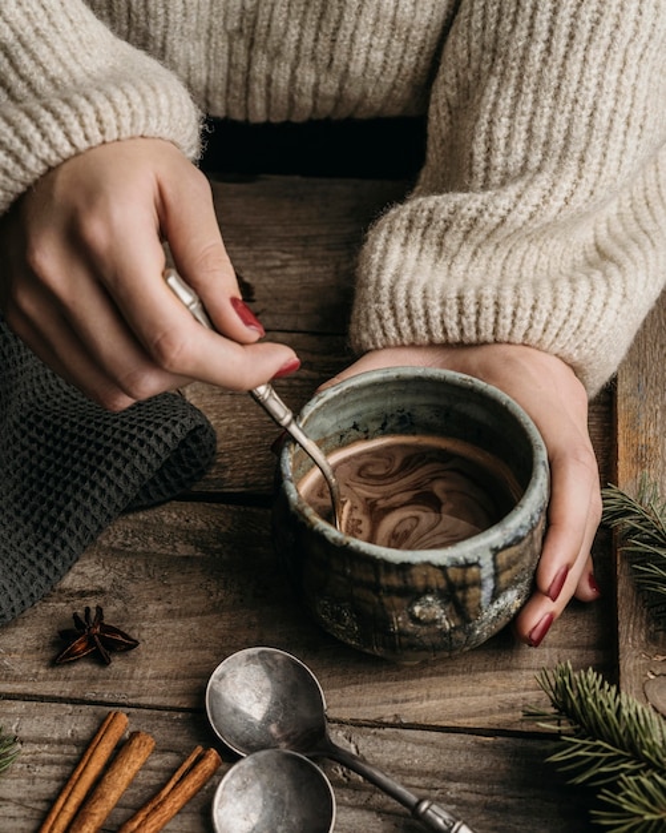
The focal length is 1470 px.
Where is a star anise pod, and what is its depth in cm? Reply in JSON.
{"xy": [93, 638], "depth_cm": 58.4}
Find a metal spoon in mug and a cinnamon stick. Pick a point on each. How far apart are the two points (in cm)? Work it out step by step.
Metal spoon in mug: pixel (266, 397), depth ~ 56.3 cm
Cinnamon stick: pixel (174, 792), depth ~ 54.5 cm
Offset across the image ~ 15.0 cm
Depth offset = 56.3 - 54.5 = 1.8 cm
Straight-line distance = sqrt(offset across the image**2 + depth offset**2) = sqrt(15.0**2 + 1.8**2) = 15.1 cm
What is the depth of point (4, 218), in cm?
59.2
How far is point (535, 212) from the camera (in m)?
0.637
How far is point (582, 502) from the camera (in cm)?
57.9
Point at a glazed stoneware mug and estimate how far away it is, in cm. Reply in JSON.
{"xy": [414, 511], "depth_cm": 58.8}
